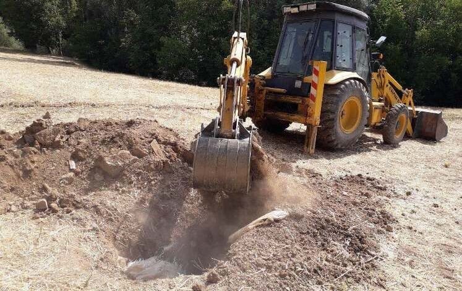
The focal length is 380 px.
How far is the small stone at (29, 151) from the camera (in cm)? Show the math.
Endpoints: (21, 150), (38, 150)
Actual size ≈ 20.4 cm
Apparent size = 38 - 21 = 17 px
Depth = focal length × actual size / apparent size = 380 × 20.4 / 17 = 456.0 cm
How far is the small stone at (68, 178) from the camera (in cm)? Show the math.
Endpoints: (60, 178), (75, 178)
Actual size ≈ 17.3 cm
Apparent size = 75 - 60 = 15 px
Depth = focal length × actual size / apparent size = 380 × 17.3 / 15 = 438.3 cm
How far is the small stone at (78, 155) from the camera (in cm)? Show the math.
Endpoints: (70, 156), (86, 156)
Actual size ≈ 20.7 cm
Apparent size = 86 - 70 = 16 px
Depth = focal length × actual size / apparent size = 380 × 20.7 / 16 = 491.6 cm
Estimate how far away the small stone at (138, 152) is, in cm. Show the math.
Endpoints: (130, 149), (146, 155)
Actual size ≈ 20.6 cm
Apparent size = √((146 - 130)² + (155 - 149)²) = 17 px
Depth = focal length × actual size / apparent size = 380 × 20.6 / 17 = 460.5 cm
